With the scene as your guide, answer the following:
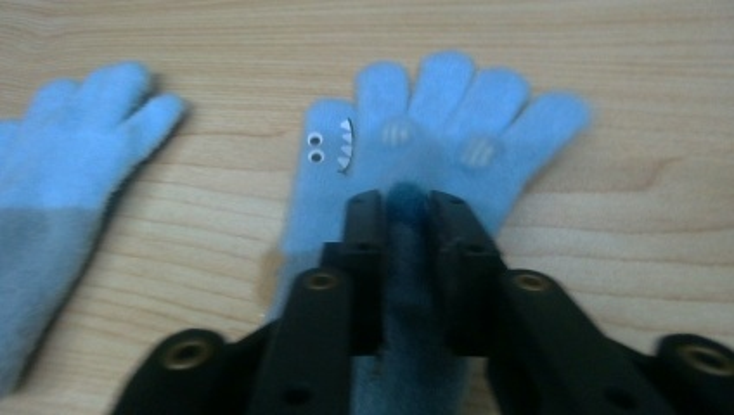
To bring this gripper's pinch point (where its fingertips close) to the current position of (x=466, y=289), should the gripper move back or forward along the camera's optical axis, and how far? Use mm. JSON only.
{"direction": "back", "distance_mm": 39}

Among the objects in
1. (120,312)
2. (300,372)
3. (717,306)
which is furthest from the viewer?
(120,312)

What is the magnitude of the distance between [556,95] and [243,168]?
0.371ft

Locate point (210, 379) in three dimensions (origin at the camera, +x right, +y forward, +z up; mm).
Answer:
(-22, 53, -24)

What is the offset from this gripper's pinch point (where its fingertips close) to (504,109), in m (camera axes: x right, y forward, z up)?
(0.034, 0.005, 0.037)

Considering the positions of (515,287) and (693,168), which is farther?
(693,168)

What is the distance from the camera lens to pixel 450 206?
0.092 m

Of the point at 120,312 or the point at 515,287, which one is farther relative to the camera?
the point at 120,312

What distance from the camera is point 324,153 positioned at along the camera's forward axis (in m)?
0.124

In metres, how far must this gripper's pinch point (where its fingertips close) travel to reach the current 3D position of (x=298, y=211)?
0.030

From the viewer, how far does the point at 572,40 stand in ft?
0.484

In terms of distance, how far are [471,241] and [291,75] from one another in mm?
115

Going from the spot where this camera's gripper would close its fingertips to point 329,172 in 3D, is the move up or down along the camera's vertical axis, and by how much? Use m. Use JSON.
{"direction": "up", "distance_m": 0.018}

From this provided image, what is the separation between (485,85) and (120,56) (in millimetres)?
166

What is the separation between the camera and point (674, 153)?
0.406ft

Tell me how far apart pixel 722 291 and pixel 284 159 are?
0.142 m

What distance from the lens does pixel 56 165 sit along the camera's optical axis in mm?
136

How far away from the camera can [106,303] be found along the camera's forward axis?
0.126 meters

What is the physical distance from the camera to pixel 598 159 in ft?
0.413

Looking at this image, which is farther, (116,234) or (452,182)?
(116,234)

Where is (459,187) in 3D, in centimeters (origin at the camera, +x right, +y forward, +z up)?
(2.6, 10.7, 0.6)

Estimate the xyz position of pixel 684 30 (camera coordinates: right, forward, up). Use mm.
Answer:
(122, 143, 68)

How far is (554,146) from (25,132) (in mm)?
197

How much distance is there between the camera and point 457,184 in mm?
108

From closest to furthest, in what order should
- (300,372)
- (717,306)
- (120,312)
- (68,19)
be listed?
(300,372) < (717,306) < (120,312) < (68,19)

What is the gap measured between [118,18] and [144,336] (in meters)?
0.161

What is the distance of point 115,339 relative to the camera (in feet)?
0.395
